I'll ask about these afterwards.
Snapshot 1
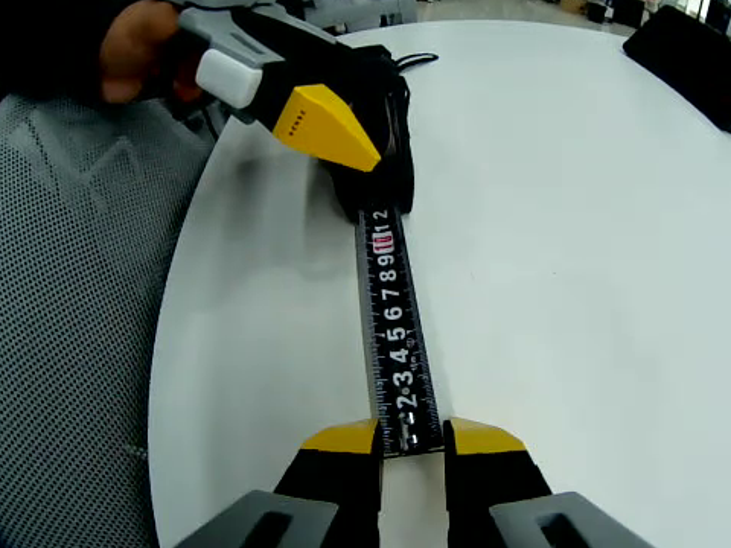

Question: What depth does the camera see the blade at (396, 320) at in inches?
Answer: 5.4 in

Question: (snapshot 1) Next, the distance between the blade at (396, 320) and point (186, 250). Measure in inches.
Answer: 6.6 in

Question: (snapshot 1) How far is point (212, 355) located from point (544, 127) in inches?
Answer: 11.3 in

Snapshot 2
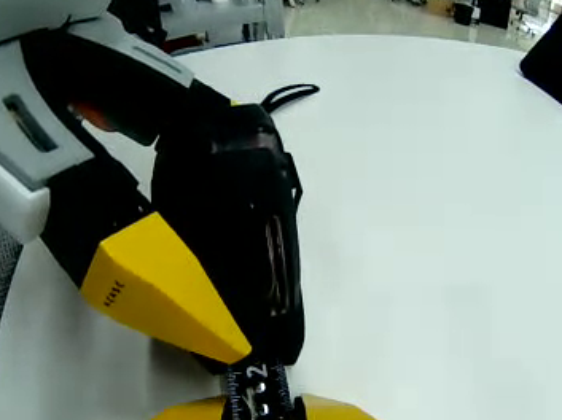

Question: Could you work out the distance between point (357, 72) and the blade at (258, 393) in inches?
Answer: 12.9 in

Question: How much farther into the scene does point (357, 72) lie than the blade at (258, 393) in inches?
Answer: 9.1 in

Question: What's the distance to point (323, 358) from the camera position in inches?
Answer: 5.3 in

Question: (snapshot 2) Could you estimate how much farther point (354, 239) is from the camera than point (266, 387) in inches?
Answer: 2.8 in

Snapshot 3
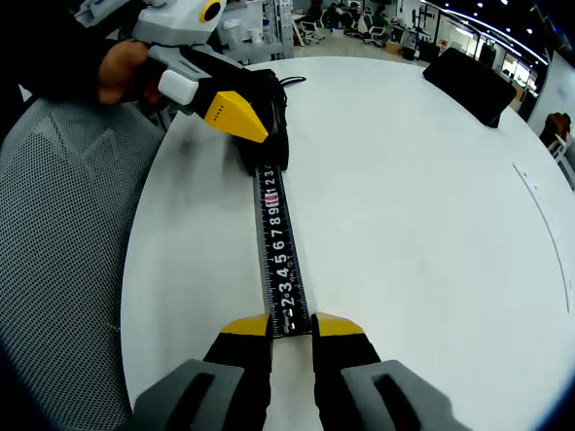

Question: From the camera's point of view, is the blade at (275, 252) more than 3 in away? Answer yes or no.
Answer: yes

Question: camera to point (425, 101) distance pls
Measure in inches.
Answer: 11.0 in

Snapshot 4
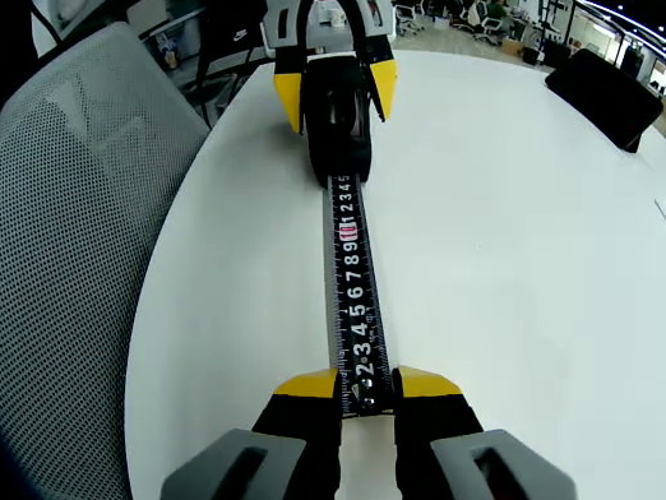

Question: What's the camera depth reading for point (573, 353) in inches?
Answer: 4.2 in

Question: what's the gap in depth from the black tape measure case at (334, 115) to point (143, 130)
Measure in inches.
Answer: 1.8 in

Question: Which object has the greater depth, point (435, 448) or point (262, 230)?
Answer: point (262, 230)

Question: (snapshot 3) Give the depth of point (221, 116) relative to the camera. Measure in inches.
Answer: 5.1 in

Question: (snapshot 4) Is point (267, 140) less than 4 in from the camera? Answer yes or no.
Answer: no

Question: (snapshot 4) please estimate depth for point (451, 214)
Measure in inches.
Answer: 6.9 in

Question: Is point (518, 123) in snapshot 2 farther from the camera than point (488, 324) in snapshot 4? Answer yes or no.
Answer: yes

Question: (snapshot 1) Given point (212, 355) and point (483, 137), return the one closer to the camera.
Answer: point (212, 355)

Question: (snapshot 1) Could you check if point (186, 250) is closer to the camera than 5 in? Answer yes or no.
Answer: no

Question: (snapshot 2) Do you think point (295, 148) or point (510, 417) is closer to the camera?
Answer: point (510, 417)

